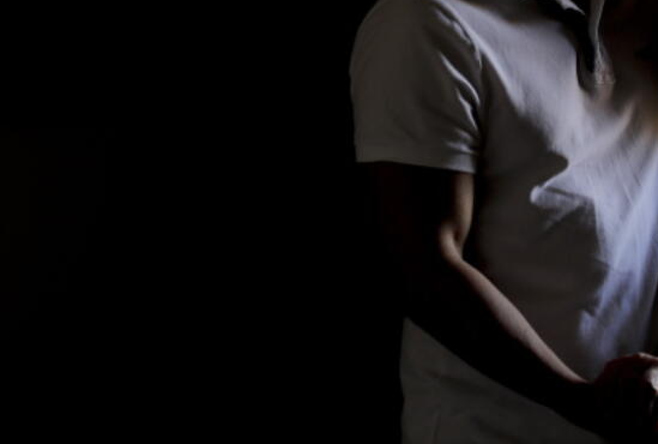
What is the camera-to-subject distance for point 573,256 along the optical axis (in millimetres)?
1470

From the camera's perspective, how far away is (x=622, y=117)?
4.98 ft

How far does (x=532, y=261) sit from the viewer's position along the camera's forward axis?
148 cm

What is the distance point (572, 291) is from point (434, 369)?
0.21 meters

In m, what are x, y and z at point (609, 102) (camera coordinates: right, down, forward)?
(0.36, -0.15, 1.52)

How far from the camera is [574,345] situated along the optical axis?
148 cm

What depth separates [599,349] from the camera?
1.48 m

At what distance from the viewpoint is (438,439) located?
5.05ft

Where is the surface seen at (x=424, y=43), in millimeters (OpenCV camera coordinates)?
(116, -215, 1433)

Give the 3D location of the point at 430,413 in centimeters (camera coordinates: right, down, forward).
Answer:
(13, 24, 156)

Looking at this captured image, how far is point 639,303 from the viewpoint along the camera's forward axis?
1502mm

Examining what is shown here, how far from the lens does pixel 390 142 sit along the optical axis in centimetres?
143

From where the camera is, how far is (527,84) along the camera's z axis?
4.78ft

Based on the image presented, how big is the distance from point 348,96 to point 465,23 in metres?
0.64
